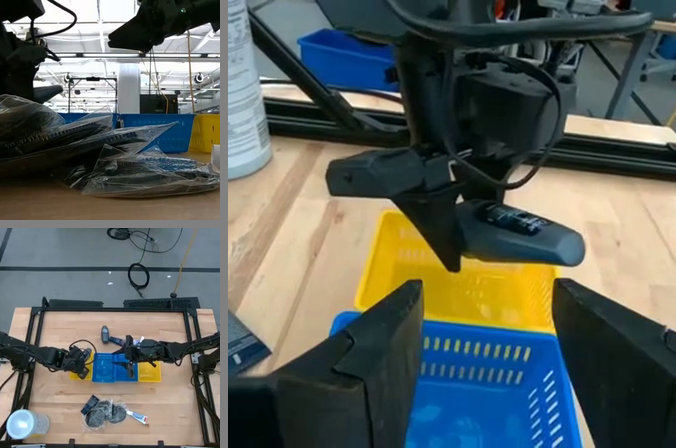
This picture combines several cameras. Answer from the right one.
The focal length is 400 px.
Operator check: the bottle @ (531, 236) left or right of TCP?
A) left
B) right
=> B
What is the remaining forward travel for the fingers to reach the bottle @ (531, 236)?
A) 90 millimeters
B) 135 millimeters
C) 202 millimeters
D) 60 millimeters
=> B
